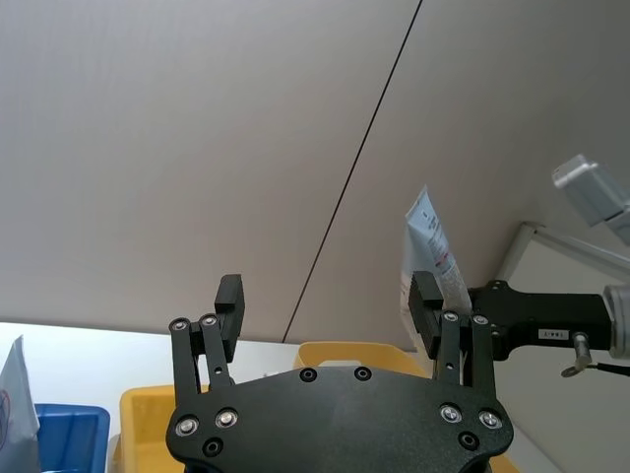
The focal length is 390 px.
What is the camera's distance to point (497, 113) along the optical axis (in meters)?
0.641

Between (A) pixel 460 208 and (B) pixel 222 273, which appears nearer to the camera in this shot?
(B) pixel 222 273

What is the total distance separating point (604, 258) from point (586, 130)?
250 mm

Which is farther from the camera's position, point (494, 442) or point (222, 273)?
point (222, 273)

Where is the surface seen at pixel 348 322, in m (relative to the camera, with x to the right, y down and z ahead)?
(0.061, 0.173, 0.733)

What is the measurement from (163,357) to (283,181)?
0.300 metres

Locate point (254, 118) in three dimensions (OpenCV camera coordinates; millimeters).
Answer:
(-82, -148, 512)

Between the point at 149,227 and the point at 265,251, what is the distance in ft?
0.560

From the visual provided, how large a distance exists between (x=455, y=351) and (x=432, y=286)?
0.108ft

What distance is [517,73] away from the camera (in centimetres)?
62.0

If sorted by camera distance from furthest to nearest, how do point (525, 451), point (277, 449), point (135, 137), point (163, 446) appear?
point (525, 451), point (135, 137), point (163, 446), point (277, 449)

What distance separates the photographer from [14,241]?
1.550ft

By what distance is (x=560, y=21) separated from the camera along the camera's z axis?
60.6 cm

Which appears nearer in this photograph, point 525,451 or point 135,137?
point 135,137

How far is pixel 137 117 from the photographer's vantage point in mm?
462

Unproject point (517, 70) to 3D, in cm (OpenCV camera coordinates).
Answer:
(32.3, -25.8, 61.9)

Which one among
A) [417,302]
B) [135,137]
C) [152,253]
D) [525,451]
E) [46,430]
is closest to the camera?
[417,302]

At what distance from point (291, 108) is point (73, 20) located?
25.9cm

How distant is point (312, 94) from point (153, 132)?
0.212 meters

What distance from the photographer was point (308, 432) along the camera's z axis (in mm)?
104

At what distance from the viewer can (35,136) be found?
434mm

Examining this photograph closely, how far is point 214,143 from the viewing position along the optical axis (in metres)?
0.506

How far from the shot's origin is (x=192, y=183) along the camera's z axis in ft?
1.699
